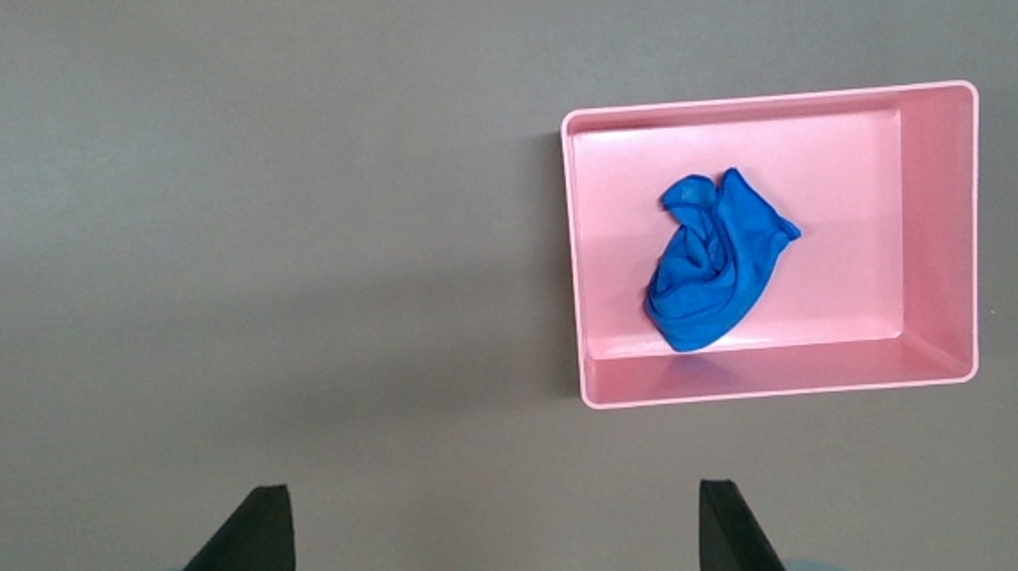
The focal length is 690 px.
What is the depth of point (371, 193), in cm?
63.5
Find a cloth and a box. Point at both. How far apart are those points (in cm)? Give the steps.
Cloth: at (718, 264), depth ~ 61.9 cm
Box: at (867, 305), depth ~ 64.4 cm
Offset in the image plane ~ 15.3 cm
Depth offset = 64.4 - 61.9 = 2.5 cm
Distance = sqrt(offset in the image plane**2 + depth offset**2) = sqrt(15.3**2 + 2.5**2) = 15.5 cm
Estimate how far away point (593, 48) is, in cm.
61.2
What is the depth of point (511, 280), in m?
0.645
